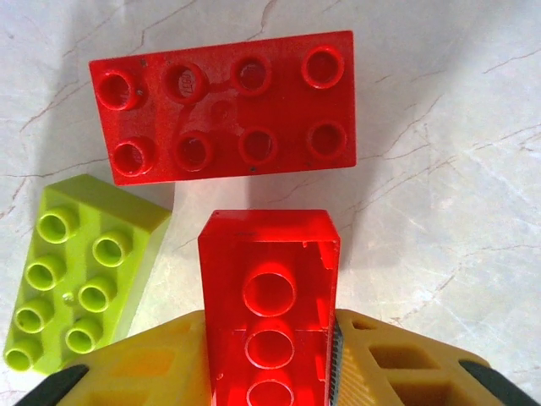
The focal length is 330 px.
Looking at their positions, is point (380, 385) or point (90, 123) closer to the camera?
point (380, 385)

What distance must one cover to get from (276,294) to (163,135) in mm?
47

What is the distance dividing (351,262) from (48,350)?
101 millimetres

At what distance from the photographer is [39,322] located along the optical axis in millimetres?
99

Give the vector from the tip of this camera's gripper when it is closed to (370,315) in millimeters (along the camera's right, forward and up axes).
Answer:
(35, 22, -4)

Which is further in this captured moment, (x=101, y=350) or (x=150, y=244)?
(x=150, y=244)

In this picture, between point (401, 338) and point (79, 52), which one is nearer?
point (401, 338)

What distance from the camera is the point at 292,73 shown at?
0.248 ft

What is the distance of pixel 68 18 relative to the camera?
0.095 metres

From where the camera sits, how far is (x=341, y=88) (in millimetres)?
76

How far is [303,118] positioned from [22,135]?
0.299 feet

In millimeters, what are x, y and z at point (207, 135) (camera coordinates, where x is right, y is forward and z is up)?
(-14, 80, 16)

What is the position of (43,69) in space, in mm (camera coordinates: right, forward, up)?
(-67, 99, 40)

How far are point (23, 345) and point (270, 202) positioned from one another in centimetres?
8.9

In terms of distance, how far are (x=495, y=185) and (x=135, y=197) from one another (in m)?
0.112

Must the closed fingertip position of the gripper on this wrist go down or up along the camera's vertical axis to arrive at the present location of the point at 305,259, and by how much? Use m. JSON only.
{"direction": "up", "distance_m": 0.023}

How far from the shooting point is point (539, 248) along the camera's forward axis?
0.104 meters

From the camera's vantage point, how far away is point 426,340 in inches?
2.78

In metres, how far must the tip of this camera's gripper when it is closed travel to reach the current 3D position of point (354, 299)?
0.036

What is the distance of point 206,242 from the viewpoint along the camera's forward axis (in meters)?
0.074

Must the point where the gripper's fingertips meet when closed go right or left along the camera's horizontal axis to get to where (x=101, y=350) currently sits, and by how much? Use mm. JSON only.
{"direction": "left", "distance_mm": 36}

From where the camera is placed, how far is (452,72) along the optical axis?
0.092 m

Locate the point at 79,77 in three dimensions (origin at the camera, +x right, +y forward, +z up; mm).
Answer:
(-56, 99, 38)

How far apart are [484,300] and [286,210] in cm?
7.6

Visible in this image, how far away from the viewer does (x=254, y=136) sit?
80 millimetres

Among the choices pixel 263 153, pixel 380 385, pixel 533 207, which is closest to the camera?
pixel 380 385

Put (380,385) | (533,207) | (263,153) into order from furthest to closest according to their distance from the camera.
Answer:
(533,207), (263,153), (380,385)
